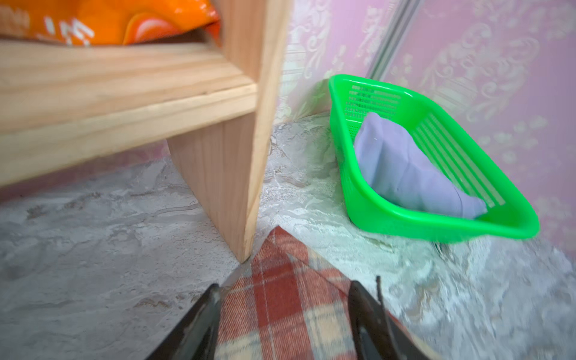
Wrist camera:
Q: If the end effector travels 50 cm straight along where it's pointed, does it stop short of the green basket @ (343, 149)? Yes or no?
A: no
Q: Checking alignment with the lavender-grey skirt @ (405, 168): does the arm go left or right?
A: Relative to the gripper, the lavender-grey skirt @ (405, 168) is on the right.
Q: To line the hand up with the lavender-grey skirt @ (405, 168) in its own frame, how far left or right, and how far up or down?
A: The alignment correction needed for the lavender-grey skirt @ (405, 168) in the gripper's frame is 181 mm right and 40 mm down.
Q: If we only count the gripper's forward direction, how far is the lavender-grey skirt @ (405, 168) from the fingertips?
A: The gripper's remaining advance to be level with the lavender-grey skirt @ (405, 168) is 216 mm.
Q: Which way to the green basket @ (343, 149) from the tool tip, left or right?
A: To grasp the green basket @ (343, 149), the jaws have to slide right.
